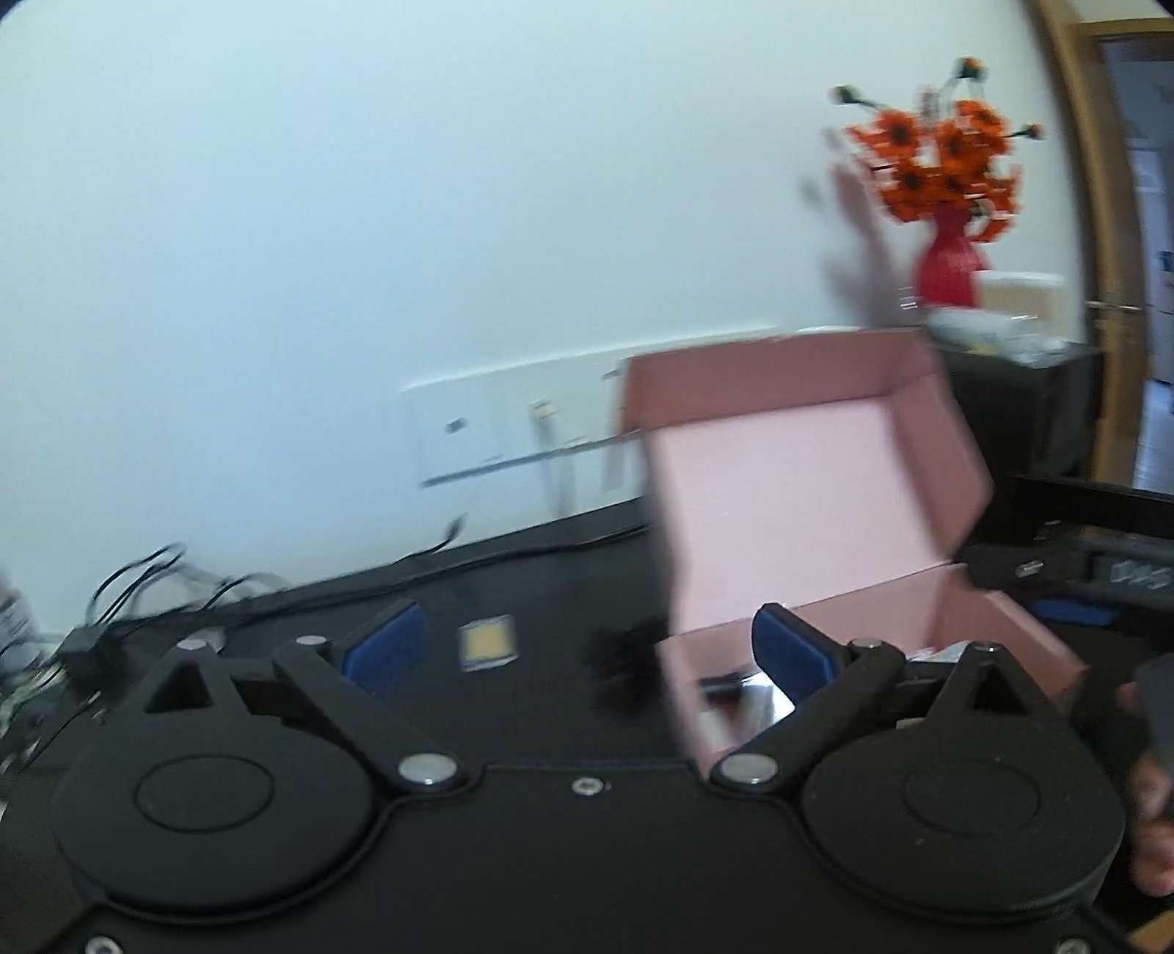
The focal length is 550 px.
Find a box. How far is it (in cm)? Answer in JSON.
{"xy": [822, 507], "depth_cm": 27.6}
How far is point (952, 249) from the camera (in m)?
0.52
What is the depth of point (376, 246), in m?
0.45
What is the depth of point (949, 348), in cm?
41.6
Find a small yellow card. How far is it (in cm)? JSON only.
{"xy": [488, 641], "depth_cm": 36.0}
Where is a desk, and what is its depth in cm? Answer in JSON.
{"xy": [544, 566], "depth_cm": 46.7}
